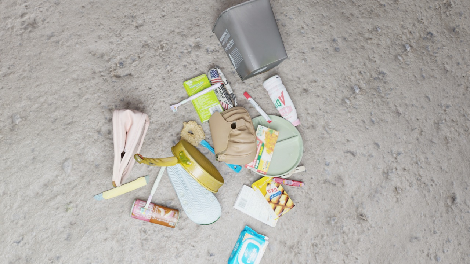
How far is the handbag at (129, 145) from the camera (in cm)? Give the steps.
Edge pixels: (120, 109), (120, 185)
Real span ≈ 22.8 cm
Apparent span = 185 - 109 = 76 px
Focal length ≈ 340 px
Depth = focal length · real span / apparent span = 340 · 22.8 / 76 = 102.0 cm
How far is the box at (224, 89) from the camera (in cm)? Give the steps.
Edge pixels: (212, 68), (231, 107)
Real span ≈ 15.3 cm
Apparent span = √((231 - 212)² + (107 - 68)²) = 43 px
Depth = focal length · real span / apparent span = 340 · 15.3 / 43 = 121.0 cm
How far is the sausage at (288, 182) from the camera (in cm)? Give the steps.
Edge pixels: (272, 179), (304, 185)
Real span ≈ 11.2 cm
Apparent span = √((304 - 272)² + (185 - 179)²) = 33 px
Depth = focal length · real span / apparent span = 340 · 11.2 / 33 = 115.4 cm
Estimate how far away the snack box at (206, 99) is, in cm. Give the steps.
Edge pixels: (187, 80), (207, 121)
Real span ≈ 16.0 cm
Apparent span = √((207 - 187)² + (121 - 80)²) = 46 px
Depth = focal length · real span / apparent span = 340 · 16.0 / 46 = 118.3 cm
